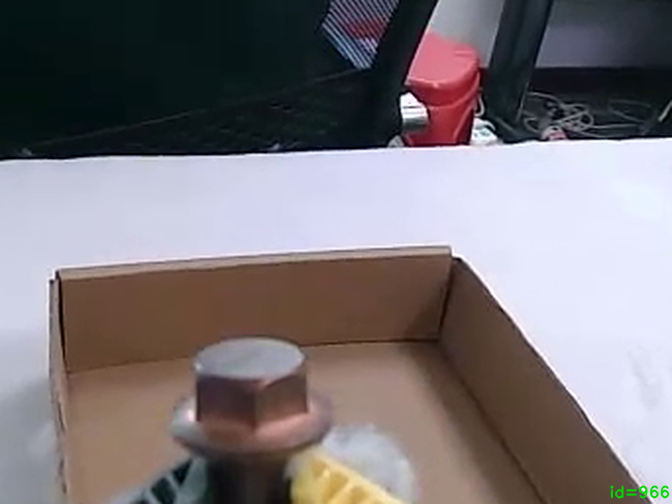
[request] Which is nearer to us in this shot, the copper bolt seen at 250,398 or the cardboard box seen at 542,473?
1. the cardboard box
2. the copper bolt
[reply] 2. the copper bolt
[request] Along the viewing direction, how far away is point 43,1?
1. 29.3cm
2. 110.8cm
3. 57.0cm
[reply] 3. 57.0cm
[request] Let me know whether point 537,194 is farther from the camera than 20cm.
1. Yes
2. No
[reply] 1. Yes
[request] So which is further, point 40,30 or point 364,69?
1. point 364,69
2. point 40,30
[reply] 1. point 364,69
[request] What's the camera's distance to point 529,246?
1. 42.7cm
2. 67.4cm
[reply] 1. 42.7cm
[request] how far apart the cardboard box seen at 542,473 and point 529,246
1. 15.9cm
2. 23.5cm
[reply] 1. 15.9cm
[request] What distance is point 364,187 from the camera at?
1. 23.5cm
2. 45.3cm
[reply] 2. 45.3cm
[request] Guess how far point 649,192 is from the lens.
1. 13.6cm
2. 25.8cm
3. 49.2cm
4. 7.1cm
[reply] 3. 49.2cm
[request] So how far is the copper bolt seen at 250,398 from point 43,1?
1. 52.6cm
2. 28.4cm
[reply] 1. 52.6cm
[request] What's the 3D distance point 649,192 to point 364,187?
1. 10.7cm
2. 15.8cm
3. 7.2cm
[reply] 2. 15.8cm
